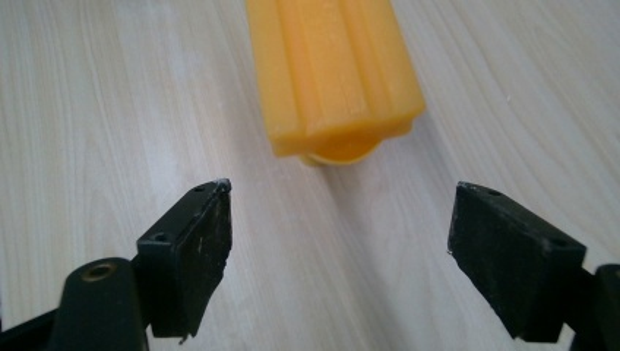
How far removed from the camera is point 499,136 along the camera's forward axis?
0.23 m

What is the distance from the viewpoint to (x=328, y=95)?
139 millimetres

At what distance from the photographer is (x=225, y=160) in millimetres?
226

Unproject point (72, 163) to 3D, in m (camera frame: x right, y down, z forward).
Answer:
(-0.171, -0.009, 0.228)

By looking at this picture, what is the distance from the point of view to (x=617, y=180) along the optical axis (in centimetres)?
21.5

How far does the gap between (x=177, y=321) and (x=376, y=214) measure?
0.16 metres

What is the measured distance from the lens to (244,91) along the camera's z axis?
0.795ft

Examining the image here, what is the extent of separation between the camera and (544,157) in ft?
0.72

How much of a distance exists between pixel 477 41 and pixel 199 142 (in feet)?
0.75

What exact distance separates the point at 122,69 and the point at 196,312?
9.63 inches

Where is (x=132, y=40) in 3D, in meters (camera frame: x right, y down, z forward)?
(-0.146, -0.111, 0.259)

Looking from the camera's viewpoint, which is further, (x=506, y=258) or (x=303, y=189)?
(x=303, y=189)

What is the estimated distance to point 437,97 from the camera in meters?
0.24

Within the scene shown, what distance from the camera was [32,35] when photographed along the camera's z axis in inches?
10.35

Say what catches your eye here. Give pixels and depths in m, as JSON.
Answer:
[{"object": "lid", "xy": [332, 69], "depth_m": 0.143}]

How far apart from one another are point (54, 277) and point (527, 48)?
377 mm

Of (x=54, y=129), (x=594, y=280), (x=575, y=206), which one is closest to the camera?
(x=594, y=280)

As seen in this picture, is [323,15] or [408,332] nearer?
[323,15]
